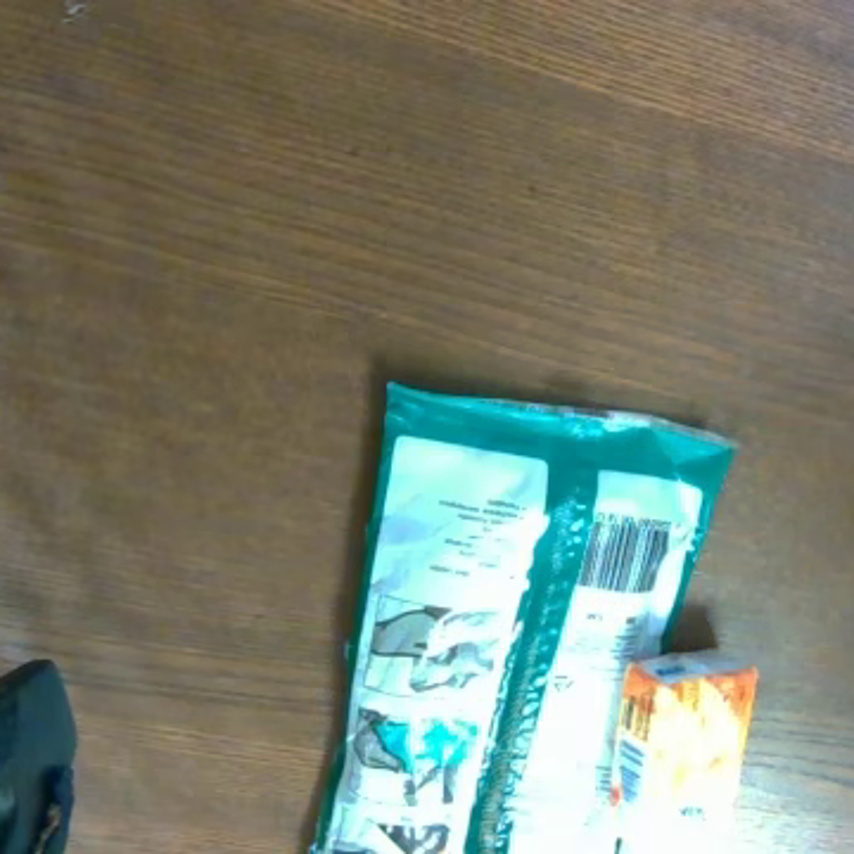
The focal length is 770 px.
**Should a hand pushing the barcode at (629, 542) toward the gripper rest on its right side, camera's view?
a. no
b. yes**
b

**If the two vertical halves of the frame changed places, would the barcode be found to the right of the centre line?
a. no
b. yes**
a

